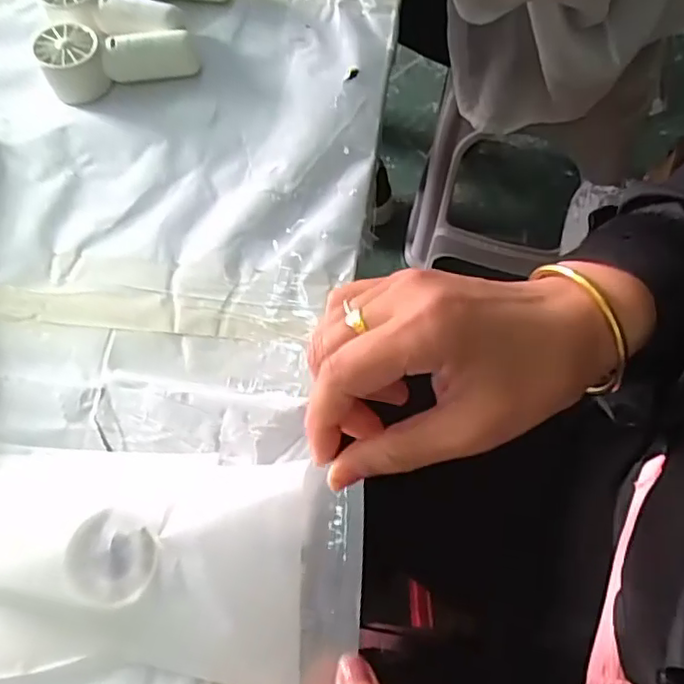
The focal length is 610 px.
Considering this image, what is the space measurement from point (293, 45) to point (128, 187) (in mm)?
171

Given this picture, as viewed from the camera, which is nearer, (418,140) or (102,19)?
(102,19)

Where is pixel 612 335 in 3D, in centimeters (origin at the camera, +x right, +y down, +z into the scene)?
(11.9, -0.3, 27.1)

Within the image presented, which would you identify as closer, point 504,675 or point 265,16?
point 504,675

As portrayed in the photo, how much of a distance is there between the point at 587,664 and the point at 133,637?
0.740 ft

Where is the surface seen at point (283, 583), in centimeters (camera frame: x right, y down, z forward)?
(-2.6, 10.7, 27.3)

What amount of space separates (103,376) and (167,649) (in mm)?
153

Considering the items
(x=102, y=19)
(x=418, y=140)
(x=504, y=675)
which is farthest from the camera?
(x=418, y=140)

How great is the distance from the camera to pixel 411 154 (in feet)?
4.33

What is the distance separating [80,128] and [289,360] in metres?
0.24

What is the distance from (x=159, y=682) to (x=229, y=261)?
22.9cm

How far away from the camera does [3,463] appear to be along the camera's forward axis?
0.33m

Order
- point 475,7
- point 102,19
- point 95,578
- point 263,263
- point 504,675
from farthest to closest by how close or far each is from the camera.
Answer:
1. point 475,7
2. point 102,19
3. point 263,263
4. point 504,675
5. point 95,578

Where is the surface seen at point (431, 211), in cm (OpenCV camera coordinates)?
(16.3, -23.7, 111.7)

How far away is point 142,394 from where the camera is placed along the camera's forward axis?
1.130ft

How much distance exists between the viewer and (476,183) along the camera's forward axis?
130.8 centimetres

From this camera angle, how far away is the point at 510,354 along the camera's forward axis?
0.809 ft

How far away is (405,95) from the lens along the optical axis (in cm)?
145.9

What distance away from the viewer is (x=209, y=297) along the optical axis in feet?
1.22

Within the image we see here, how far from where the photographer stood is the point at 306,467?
28.6cm

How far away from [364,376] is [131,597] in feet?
0.47

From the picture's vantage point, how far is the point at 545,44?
651 millimetres

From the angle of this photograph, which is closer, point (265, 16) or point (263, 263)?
point (263, 263)
